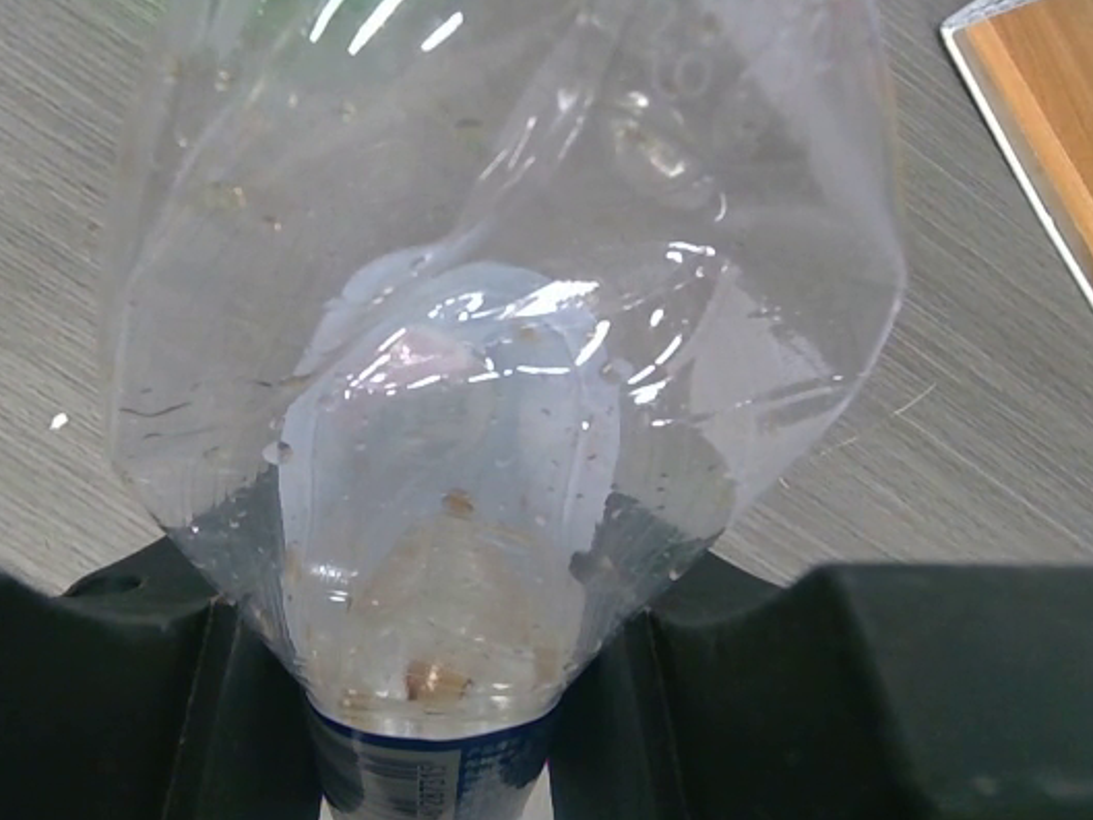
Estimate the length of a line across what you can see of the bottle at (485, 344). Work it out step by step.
Actual span ≈ 28.0 cm
Edges: (104, 344), (881, 344)
Span in pixels = 881 - 104 = 777 px
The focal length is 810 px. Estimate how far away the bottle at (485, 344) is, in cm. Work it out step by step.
Depth = focal length × actual span / span in pixels = 810 × 28.0 / 777 = 29.2 cm
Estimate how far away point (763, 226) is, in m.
0.318
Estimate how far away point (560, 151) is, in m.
0.301
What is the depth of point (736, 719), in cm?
4.5
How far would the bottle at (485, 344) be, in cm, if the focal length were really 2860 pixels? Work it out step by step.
Depth = focal length × actual span / span in pixels = 2860 × 28.0 / 777 = 103.1 cm
